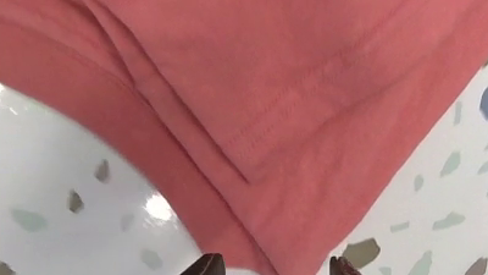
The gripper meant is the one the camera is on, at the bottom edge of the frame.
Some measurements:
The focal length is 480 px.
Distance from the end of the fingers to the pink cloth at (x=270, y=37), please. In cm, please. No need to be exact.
9
